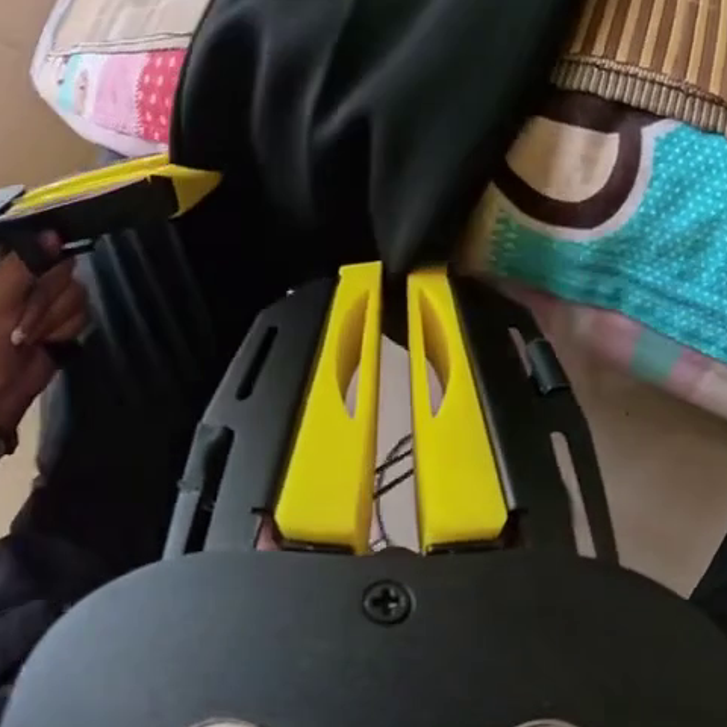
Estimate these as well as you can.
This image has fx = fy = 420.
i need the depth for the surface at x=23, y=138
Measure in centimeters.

Estimated at 86.1 centimeters.

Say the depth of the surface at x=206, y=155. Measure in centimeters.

That's 18.3 centimeters.

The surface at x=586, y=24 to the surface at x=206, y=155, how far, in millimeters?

About 178 millimeters, straight-line.

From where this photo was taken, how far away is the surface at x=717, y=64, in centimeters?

I'd estimate 8.1 centimeters.

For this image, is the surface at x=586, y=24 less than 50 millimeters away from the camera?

no

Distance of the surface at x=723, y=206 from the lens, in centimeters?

9.3 centimeters or so.

